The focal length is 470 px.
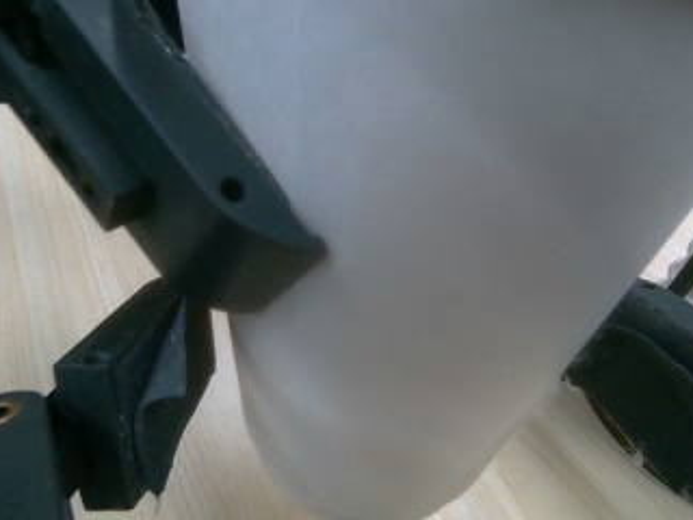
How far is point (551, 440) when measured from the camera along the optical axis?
0.606 feet

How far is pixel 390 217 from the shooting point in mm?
48

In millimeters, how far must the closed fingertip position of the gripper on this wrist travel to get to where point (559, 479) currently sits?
118

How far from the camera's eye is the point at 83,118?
5.7 centimetres

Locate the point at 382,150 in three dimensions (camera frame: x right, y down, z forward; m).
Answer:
(0.003, -0.010, 0.045)

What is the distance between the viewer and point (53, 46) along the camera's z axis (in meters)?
0.053

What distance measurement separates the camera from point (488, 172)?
4.5cm

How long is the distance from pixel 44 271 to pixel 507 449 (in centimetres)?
20.7

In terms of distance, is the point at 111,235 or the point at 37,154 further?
the point at 37,154

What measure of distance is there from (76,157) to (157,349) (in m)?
0.029

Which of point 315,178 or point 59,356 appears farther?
point 59,356

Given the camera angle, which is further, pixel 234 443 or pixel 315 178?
pixel 234 443

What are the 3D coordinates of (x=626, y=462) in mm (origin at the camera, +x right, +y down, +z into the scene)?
(111, 80, 183)

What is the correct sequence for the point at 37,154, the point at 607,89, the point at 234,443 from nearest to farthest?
the point at 607,89 → the point at 234,443 → the point at 37,154

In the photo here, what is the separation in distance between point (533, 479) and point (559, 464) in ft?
0.049

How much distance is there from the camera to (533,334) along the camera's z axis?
5.8 cm

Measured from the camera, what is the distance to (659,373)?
2.66 inches

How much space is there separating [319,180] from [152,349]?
0.038m

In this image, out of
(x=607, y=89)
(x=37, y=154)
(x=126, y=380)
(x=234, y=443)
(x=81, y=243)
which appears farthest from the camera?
(x=37, y=154)

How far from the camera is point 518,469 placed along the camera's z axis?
6.79 inches

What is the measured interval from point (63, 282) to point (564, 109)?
217 mm

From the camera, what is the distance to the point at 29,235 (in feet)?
0.732

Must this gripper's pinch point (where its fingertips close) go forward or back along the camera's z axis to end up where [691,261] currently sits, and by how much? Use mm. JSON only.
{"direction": "forward", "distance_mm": 55}

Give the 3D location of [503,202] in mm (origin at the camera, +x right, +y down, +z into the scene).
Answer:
(16, -6, 46)

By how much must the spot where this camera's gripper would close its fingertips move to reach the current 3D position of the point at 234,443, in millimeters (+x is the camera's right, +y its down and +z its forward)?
(-48, 56, 49)

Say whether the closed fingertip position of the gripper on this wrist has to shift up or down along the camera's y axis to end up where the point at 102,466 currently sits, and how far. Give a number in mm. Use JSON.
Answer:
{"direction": "down", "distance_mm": 21}
